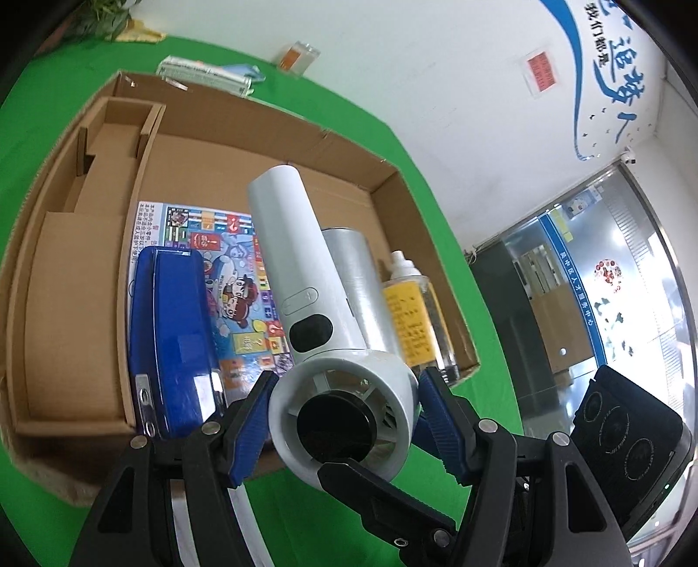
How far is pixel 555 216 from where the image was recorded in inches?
79.12

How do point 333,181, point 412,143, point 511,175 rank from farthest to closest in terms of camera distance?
point 511,175 → point 412,143 → point 333,181

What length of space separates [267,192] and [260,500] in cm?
22.2

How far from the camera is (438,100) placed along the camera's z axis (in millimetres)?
796

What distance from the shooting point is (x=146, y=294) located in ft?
0.436

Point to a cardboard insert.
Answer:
(78,244)

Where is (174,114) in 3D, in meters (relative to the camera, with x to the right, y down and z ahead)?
(-0.190, -0.200, 0.189)

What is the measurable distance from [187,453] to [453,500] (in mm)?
394

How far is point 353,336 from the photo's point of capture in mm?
121

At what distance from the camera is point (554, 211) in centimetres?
201.4

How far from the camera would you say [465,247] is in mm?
2552

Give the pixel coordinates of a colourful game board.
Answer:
(235, 271)

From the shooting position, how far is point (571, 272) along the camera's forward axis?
76.22 inches

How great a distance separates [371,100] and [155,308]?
0.961 meters

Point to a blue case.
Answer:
(170, 331)

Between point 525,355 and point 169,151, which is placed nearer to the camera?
point 169,151

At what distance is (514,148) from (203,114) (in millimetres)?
1650

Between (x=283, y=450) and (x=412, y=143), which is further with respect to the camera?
(x=412, y=143)

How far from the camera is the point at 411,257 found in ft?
1.317

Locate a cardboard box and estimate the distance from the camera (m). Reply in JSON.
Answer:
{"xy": [279, 130], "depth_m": 0.277}

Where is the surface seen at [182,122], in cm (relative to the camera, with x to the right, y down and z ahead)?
(-18.6, -19.7, 20.6)
